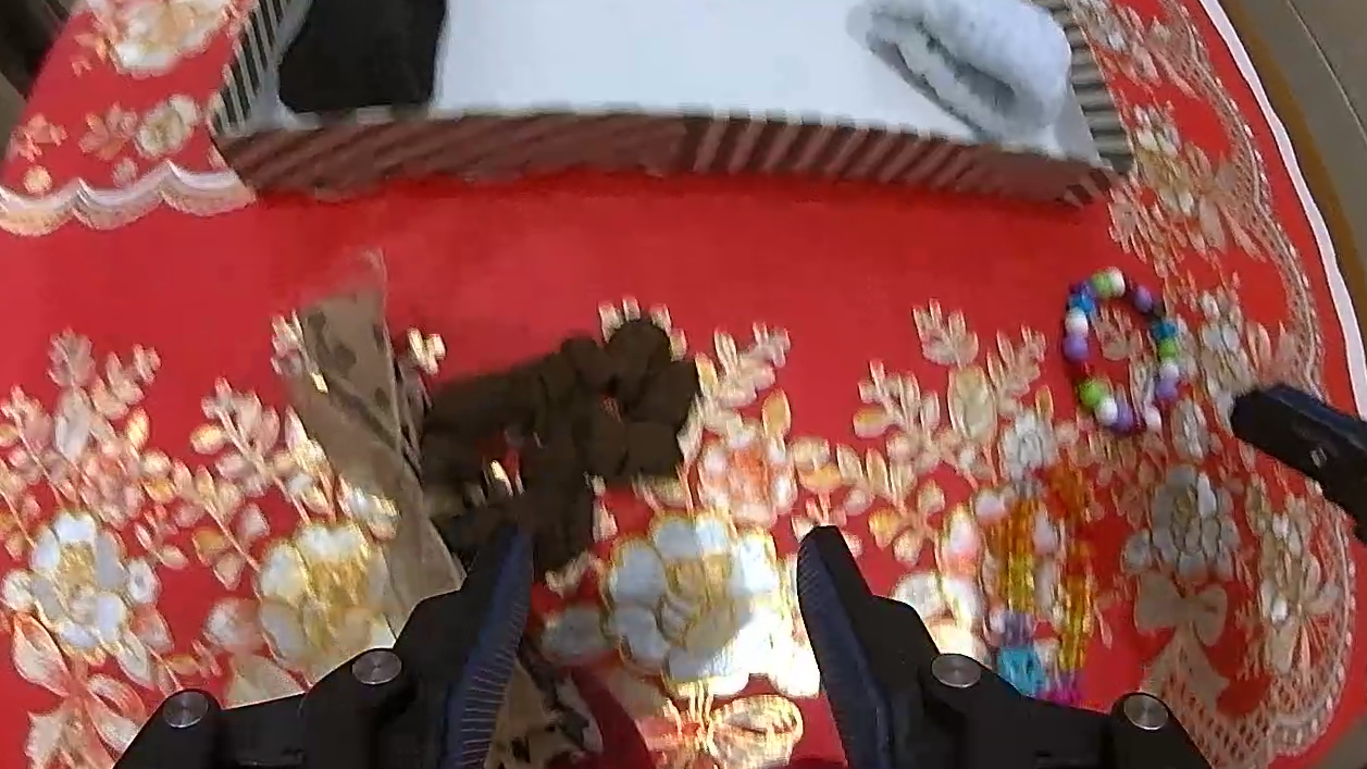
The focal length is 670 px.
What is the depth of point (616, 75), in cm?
22.2
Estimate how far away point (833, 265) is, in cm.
21.5
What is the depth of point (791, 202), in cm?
21.9
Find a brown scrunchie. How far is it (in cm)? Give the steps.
Pixel: (588, 411)
Edge pixels: (454, 494), (692, 405)
Apparent size = sqrt((692 - 454)**2 + (494 - 405)**2) = 254 px
True size ~ 6.8 cm
Distance from the camera = focal length * true size / apparent size = 670 * 6.8 / 254 = 17.9 cm
